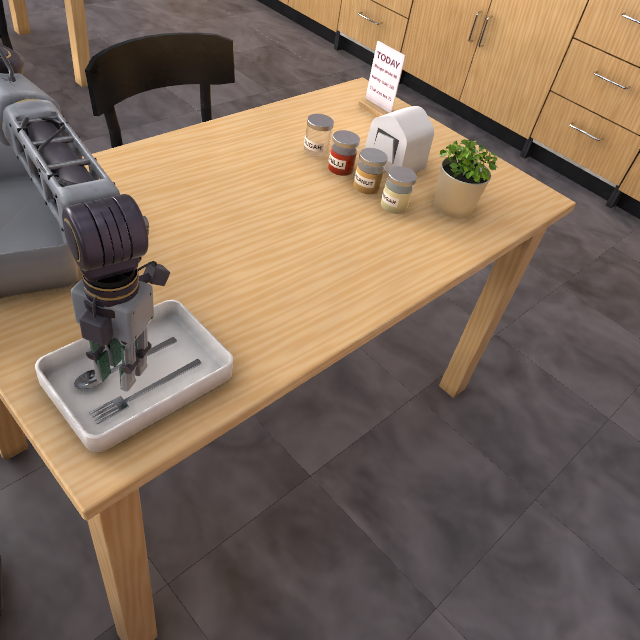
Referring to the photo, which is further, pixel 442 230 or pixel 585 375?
pixel 585 375

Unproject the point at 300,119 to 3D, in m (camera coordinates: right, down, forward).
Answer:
(-0.050, -0.510, 1.557)

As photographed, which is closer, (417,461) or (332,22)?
(417,461)

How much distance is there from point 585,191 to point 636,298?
76.8cm

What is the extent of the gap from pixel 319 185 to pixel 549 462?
111.0 centimetres

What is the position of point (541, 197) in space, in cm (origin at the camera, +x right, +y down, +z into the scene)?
(53.0, -29.3, 146.4)

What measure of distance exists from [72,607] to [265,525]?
47.4 centimetres

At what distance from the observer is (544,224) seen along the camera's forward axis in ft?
4.568

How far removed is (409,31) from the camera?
331.0 centimetres

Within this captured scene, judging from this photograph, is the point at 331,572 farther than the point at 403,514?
No

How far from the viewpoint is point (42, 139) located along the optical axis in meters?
0.763

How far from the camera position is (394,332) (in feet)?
6.972

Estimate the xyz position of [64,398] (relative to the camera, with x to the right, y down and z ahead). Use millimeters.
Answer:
(-365, 112, 874)

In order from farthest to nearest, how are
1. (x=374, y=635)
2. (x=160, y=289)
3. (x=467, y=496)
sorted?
1. (x=467, y=496)
2. (x=374, y=635)
3. (x=160, y=289)

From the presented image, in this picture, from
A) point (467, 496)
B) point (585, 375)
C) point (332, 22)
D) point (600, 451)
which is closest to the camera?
point (467, 496)

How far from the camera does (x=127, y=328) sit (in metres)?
0.736

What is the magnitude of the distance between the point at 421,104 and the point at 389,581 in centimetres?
267.8

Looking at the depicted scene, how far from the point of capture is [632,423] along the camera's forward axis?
1993 millimetres

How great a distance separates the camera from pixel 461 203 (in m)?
1.316

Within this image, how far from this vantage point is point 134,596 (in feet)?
3.671

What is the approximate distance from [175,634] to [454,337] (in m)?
1.290

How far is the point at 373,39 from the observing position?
350.4 centimetres

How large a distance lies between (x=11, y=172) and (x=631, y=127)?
2.535m
